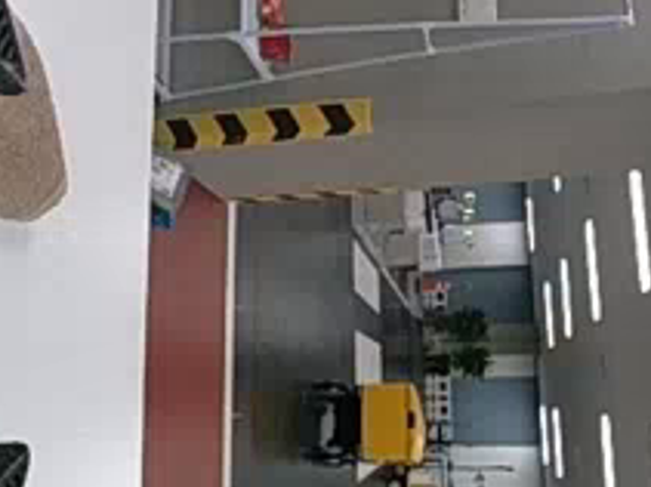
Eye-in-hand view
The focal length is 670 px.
Operator: Find the distance between the point at column 257, row 482 and the camera. (in cm)
Robot: 342
Operator: how far away is the point at column 273, row 167 from the point at column 257, row 482
(in cm)
Robot: 171
Operator: Estimate how far from the lens the point at column 273, row 167 is. (in cm)
Robot: 270
Operator: i need the depth for the point at column 223, row 362
(in cm)
Robot: 305
Operator: Identify whichever of the point at column 322, row 226 and the point at column 192, row 155 lies farther from the camera.
Robot: point at column 322, row 226
Operator: does the point at column 381, row 368 exceed 2000cm in distance from the camera
Robot: No.
